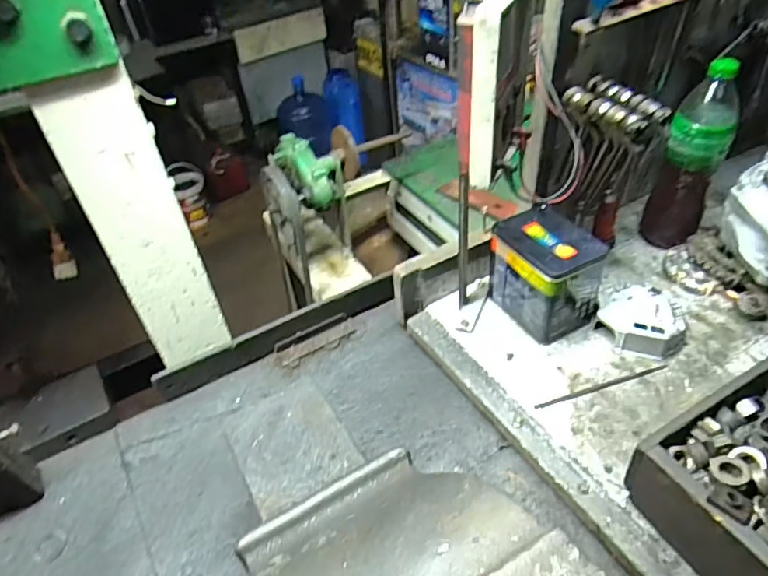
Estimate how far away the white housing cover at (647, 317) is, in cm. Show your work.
Edges: (597, 320), (685, 320)
Real span ≈ 11.5 cm
Span in the image = 685 − 597 = 88 px
Focal length ≈ 540 px
Distance = focal length × real span / span in the image = 540 × 11.5 / 88 = 70.6 cm
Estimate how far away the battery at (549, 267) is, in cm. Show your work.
Edges: (547, 207), (547, 344)
Real span ≈ 18.2 cm
Span in the image = 344 − 207 = 137 px
Distance = focal length × real span / span in the image = 540 × 18.2 / 137 = 71.7 cm
